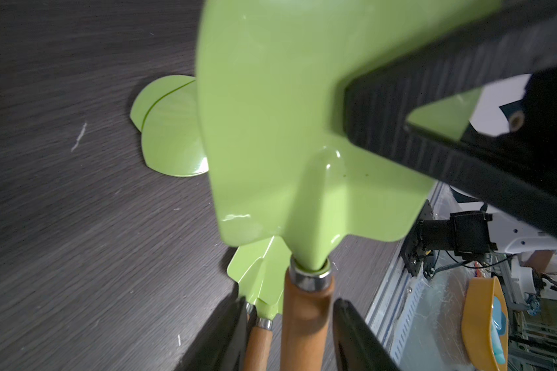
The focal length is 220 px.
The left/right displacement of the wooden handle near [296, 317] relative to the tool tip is 0.4 cm right.
